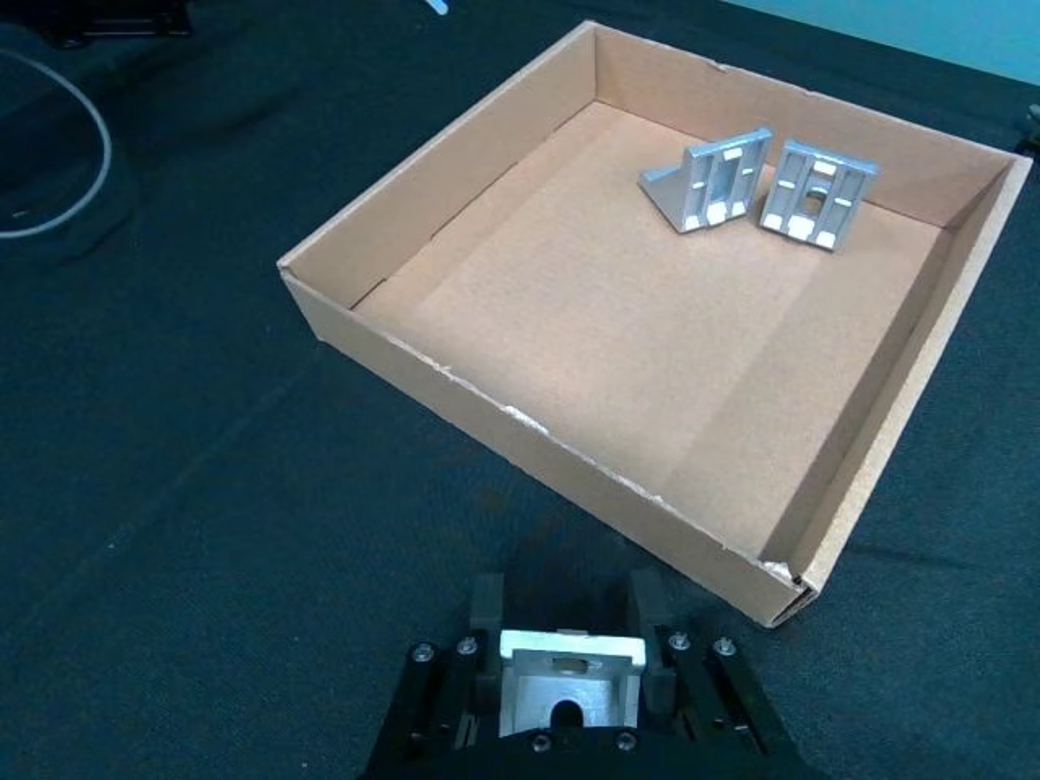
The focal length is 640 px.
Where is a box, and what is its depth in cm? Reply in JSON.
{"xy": [488, 415], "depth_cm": 20.4}
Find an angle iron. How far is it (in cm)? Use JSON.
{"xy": [569, 678], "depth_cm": 15.8}
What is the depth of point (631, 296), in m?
0.262
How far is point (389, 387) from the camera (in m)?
0.246
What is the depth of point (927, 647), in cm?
18.5
